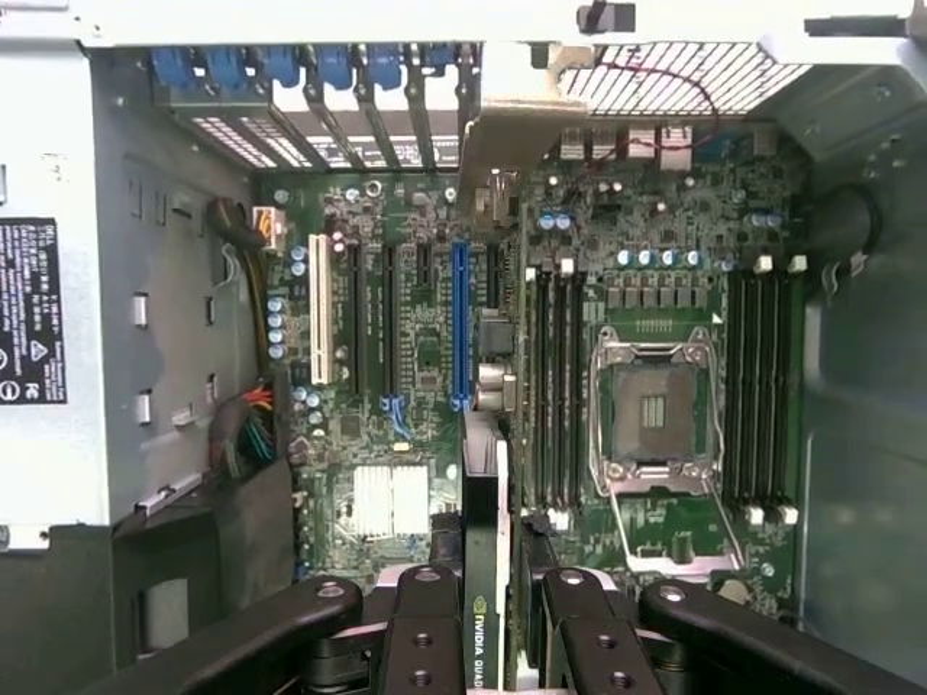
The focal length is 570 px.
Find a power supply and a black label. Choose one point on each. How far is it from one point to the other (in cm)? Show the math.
Power supply: at (58, 175), depth ≈ 19.2 cm
Black label: at (28, 332), depth ≈ 19.5 cm
Offset in the image plane ≈ 5.5 cm
Depth offset = 19.5 − 19.2 = 0.3 cm
Total distance = √(offset in the image plane² + depth offset²) = √(5.5² + 0.3²) = 5.5 cm
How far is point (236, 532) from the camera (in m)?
0.249
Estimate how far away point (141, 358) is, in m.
0.222
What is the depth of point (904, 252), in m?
0.264
